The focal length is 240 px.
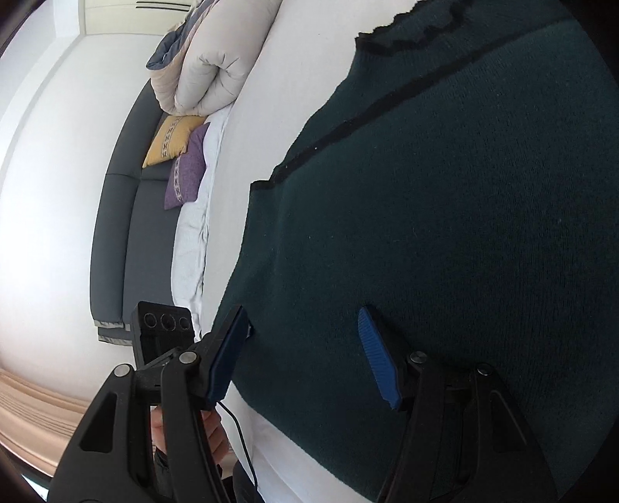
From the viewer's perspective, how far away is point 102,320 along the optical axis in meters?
1.04

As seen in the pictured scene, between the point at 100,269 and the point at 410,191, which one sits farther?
the point at 100,269

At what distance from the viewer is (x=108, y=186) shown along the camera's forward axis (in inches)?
44.32

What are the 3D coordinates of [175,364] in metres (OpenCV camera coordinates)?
(-0.047, 0.040, 0.073)

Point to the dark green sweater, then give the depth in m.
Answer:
(444, 231), 0.089 m

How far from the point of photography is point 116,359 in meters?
1.16

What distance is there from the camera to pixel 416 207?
0.335 feet

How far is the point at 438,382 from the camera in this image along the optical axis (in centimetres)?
6.2

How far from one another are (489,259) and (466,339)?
3.3 cm

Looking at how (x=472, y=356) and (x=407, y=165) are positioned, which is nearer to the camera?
(x=472, y=356)

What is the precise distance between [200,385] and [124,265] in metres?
1.50

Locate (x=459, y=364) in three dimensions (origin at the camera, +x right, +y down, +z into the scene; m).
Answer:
(0.064, 0.045, 0.076)

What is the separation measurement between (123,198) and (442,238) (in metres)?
1.64

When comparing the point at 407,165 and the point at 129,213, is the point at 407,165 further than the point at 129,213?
No

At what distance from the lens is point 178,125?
3.301 feet

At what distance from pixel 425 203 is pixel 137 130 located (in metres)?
1.84

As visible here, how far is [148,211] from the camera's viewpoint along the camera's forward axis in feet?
3.98

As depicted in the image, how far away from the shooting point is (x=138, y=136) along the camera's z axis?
1216 mm
